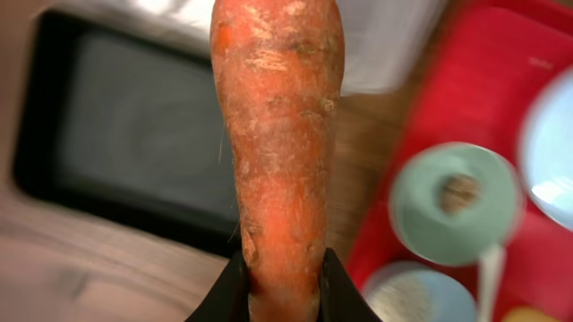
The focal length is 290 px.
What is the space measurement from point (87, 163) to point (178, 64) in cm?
14.7

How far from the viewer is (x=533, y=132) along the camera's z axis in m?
0.308

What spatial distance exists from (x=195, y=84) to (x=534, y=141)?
0.366 m

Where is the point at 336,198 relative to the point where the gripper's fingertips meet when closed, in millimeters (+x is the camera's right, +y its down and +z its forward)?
(56, 7, 228)

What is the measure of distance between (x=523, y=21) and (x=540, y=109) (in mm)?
93

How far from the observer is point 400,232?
11.61 inches

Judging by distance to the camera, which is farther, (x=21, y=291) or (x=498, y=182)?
(x=21, y=291)

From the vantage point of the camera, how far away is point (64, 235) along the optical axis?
1.077 ft

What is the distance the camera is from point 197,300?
341 mm

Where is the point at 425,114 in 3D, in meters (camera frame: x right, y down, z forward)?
(0.148, -0.051, 0.308)

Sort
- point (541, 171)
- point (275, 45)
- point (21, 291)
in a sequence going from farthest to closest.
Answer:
1. point (21, 291)
2. point (541, 171)
3. point (275, 45)

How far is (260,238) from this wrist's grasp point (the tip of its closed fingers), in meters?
0.027

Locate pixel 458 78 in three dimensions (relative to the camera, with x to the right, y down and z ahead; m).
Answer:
(0.181, -0.088, 0.303)

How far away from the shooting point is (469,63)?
301 mm

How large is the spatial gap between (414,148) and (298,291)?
0.910 ft

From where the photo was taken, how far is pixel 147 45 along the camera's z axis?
0.295m

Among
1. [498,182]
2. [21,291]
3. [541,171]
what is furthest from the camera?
[21,291]

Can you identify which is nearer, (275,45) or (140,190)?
(275,45)

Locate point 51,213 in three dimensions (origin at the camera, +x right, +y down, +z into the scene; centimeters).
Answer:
(-26.6, 5.8, 32.4)

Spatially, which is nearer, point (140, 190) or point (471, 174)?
point (471, 174)

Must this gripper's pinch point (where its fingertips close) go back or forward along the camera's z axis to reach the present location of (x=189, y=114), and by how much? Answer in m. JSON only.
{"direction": "forward", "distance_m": 0.210}

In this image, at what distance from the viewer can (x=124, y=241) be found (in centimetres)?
33.0

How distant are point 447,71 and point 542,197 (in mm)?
177

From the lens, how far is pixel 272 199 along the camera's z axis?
70mm

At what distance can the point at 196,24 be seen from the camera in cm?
28.3

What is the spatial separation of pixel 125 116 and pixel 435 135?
0.331 metres

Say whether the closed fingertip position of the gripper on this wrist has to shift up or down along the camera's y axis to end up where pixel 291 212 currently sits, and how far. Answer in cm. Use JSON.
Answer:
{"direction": "up", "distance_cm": 2.1}
